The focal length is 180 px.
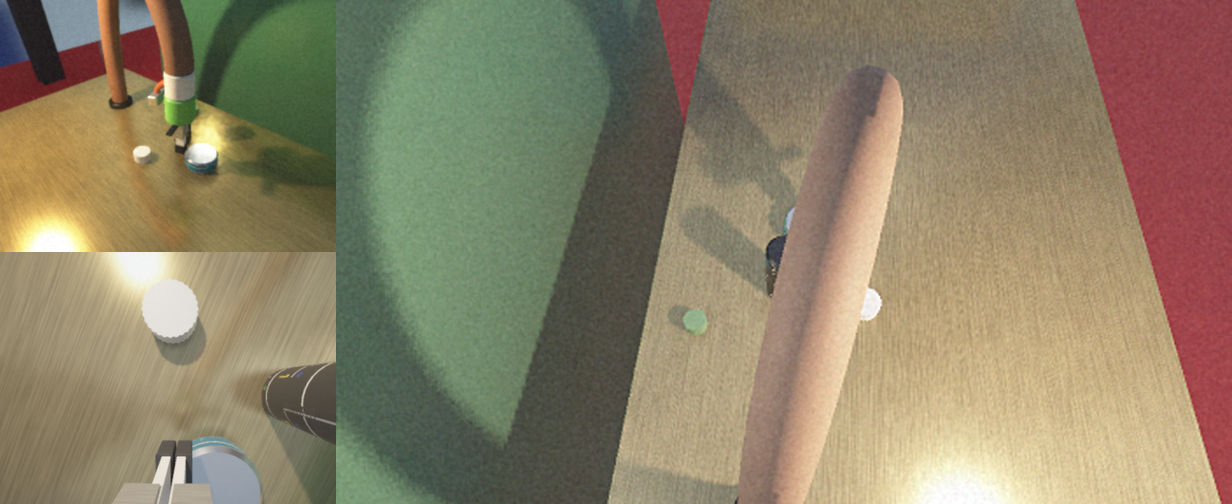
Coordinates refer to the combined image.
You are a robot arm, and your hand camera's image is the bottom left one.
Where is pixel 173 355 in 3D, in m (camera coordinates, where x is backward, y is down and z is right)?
(-0.182, -0.021, 0.006)

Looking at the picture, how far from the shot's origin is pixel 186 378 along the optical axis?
179 millimetres

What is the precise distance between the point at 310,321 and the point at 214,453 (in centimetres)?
15.7

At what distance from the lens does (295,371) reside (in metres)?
0.128

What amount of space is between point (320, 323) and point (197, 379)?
13.2cm

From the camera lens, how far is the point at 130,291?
188 millimetres

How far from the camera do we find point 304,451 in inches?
6.41

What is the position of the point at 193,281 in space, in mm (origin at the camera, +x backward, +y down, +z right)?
(-181, -91, 26)

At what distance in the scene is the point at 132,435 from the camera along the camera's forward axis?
18.5 cm

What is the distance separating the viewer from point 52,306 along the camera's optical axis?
19.7cm

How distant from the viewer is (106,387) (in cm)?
18.9

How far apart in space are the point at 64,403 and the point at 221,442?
0.159m

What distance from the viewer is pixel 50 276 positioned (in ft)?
0.647

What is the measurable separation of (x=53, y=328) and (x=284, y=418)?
0.226 metres
